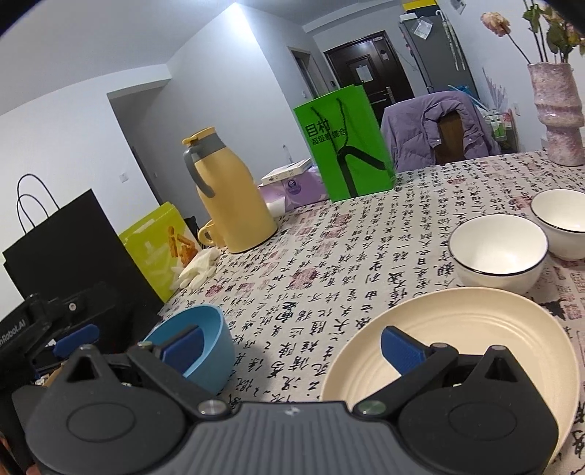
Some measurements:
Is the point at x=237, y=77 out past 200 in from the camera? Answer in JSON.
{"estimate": false}
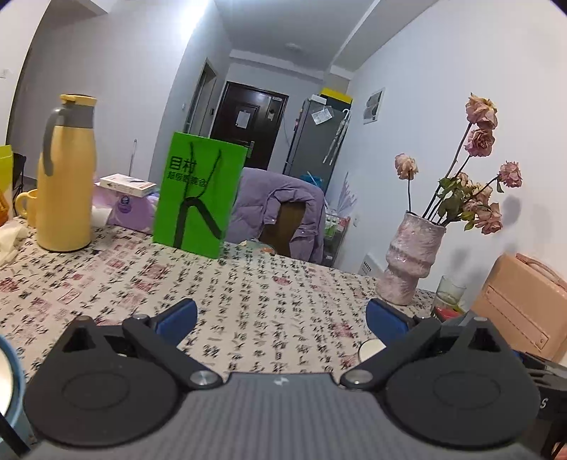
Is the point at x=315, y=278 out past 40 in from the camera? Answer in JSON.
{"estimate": false}
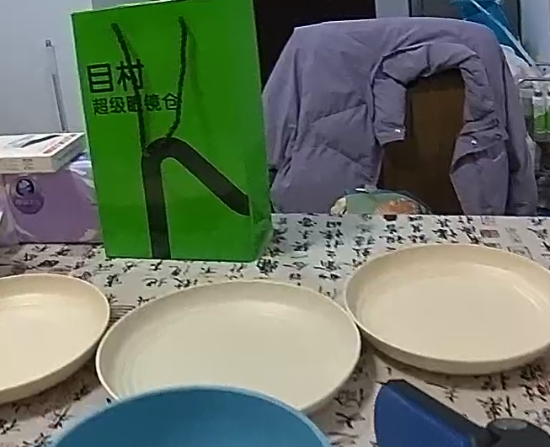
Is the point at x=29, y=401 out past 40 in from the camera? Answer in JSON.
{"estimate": false}
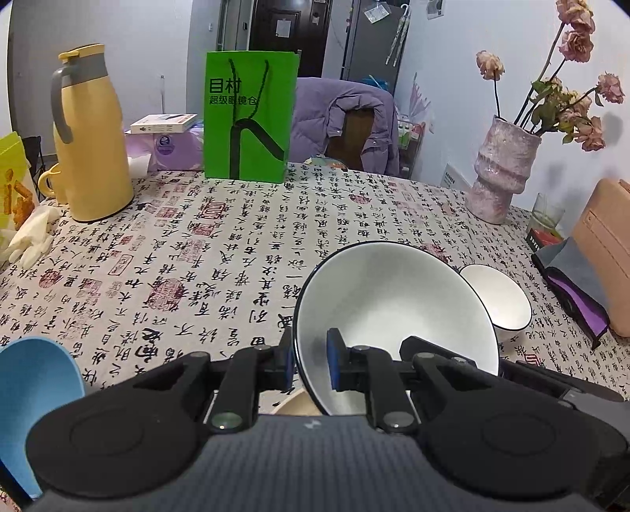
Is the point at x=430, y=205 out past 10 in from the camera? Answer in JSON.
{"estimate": true}
